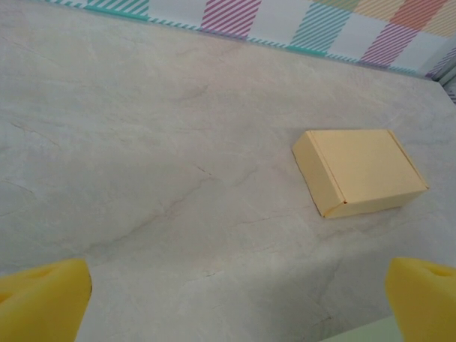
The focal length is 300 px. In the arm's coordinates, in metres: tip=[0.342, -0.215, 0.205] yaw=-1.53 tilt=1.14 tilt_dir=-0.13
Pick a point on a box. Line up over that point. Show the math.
Box: pixel (358, 171)
Spot straight below the gripper: (155, 341)
Error right in the picture ≈ 0.205 m
Error up in the picture ≈ 0.178 m
Picture right, in the arm's axes = (cos(yaw), sin(yaw)) = (cos(-1.53), sin(-1.53)) = (0.041, -0.999)
Picture up, in the arm's axes = (-sin(yaw), cos(yaw)) = (0.999, 0.041)
Move = error right × picture right + error up × picture up = 0.205 × (0.041, -0.999) + 0.178 × (0.999, 0.041) = (0.186, -0.197) m
New position = tip + move = (0.342, -0.215) + (0.186, -0.197) = (0.528, -0.412) m
Distance to move = √(0.186² + (-0.197)²) = 0.271 m
Lined up before the move (within 0.02 m)? 0.271 ≥ 0.02, so no
